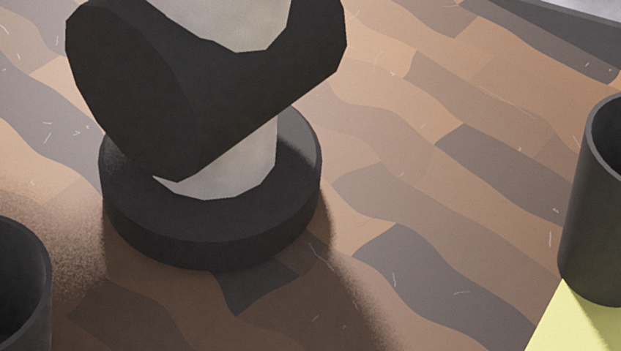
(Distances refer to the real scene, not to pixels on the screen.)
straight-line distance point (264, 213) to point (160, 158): 8 cm
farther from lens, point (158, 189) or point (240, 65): point (158, 189)
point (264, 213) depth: 54 cm
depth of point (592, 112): 50 cm
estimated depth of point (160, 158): 49 cm
